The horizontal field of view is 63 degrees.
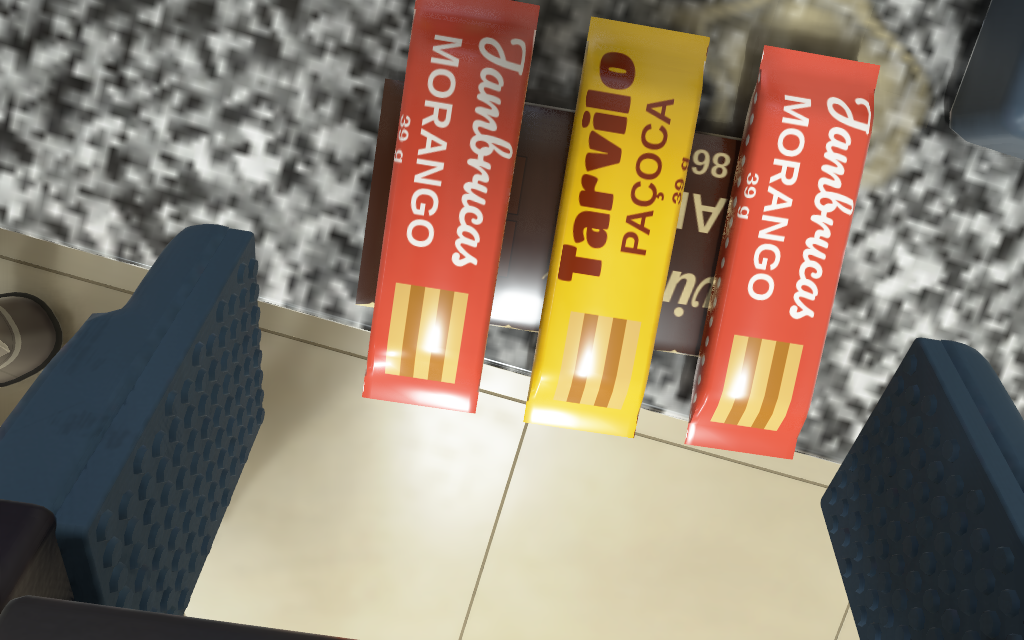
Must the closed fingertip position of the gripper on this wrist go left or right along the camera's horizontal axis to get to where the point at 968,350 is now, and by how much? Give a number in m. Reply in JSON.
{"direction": "right", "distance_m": 0.056}

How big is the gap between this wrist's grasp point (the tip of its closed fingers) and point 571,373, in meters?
0.127

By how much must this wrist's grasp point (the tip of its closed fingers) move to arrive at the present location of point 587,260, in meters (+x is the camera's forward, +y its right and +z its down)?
(0.121, 0.014, -0.027)

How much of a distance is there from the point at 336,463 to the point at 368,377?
0.977 meters

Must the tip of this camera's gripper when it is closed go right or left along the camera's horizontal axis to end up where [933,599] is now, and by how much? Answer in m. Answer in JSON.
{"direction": "right", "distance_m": 0.045}

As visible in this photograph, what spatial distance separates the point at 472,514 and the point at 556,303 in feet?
3.315

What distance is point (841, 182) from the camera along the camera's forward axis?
25.0 centimetres

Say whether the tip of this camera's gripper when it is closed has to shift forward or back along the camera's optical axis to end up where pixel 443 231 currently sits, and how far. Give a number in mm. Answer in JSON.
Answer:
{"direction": "forward", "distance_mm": 118}

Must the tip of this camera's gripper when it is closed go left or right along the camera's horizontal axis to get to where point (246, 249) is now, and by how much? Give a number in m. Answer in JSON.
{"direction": "left", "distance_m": 0.045}

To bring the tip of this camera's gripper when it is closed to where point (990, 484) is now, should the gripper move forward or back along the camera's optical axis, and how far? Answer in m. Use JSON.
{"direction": "back", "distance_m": 0.031}

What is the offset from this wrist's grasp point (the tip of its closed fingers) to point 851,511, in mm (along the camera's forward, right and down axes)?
(2, 45, 21)

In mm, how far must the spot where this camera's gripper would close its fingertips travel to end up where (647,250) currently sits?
129

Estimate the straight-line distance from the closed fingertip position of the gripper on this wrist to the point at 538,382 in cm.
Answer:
12.9

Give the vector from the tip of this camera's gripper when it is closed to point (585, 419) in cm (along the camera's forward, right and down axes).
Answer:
(13.7, 1.5, 2.2)

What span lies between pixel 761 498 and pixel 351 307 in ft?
3.526

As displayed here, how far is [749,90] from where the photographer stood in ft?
0.887

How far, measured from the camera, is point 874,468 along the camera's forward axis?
5.01 inches

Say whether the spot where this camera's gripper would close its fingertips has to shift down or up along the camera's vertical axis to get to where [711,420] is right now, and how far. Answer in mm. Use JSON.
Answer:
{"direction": "down", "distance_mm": 23}

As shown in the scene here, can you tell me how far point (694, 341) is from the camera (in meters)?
0.273

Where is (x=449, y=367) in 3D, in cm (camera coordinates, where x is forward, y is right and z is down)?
(25.7, -1.9, 1.5)
